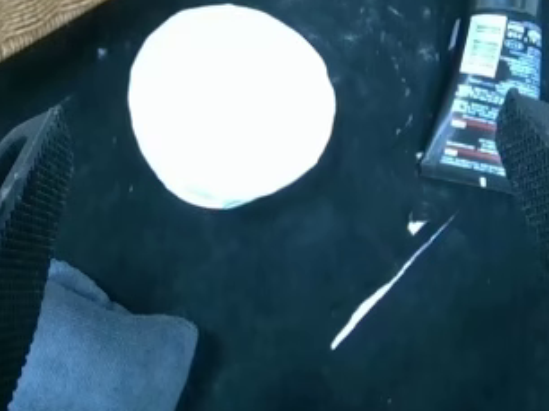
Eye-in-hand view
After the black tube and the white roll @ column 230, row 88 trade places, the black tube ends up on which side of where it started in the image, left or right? left
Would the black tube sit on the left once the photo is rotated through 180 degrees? yes
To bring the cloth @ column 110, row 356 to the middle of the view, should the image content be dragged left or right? right
